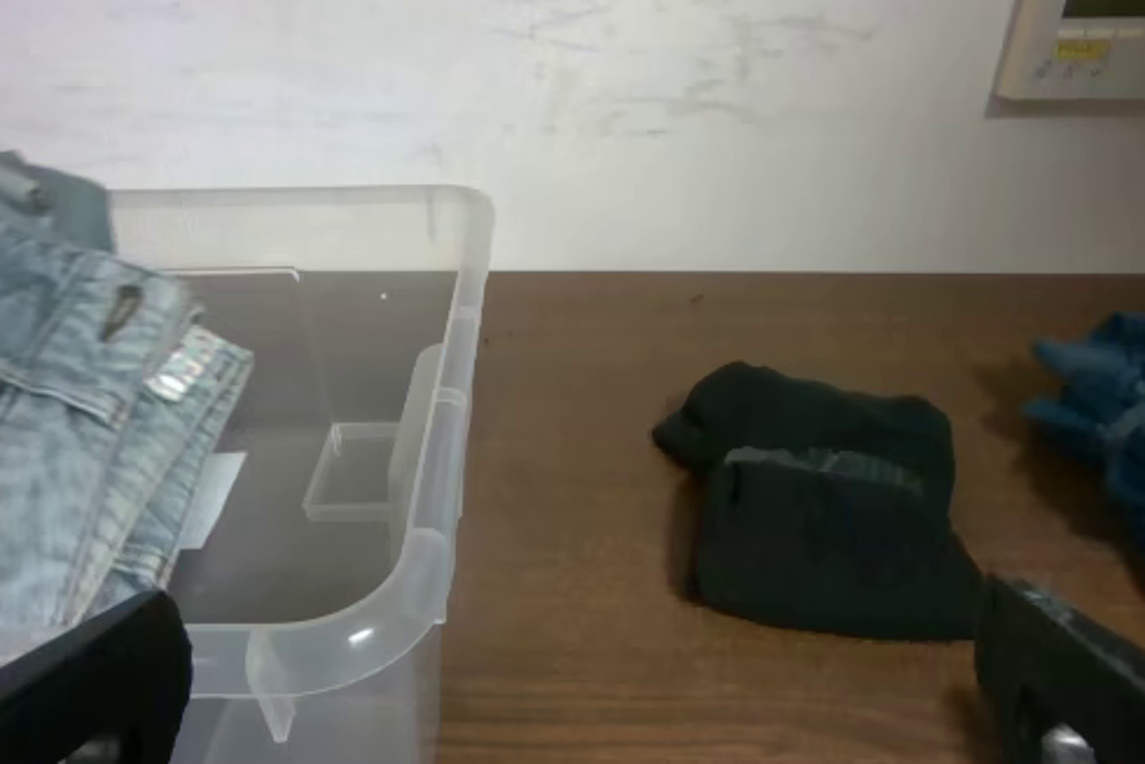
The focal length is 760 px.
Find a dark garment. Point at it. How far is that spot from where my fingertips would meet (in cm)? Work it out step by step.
Where the fingertips would meet: pixel (545, 633), depth ≈ 9.5 cm
Dark garment: pixel (753, 407), depth ≈ 38.9 cm
Ahead = object depth − fingertip depth = 38.9 − 9.5 = 29.4 cm
Right of the fingertips ≈ 10.6 cm
Down from the fingertips ≈ -0.8 cm
Total distance = √(ahead² + right² + down²) = √(29.4² + 10.6² + (-0.8)²) = 31.3 cm
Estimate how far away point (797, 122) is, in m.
0.580
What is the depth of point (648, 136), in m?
0.584
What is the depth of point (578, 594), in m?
0.323
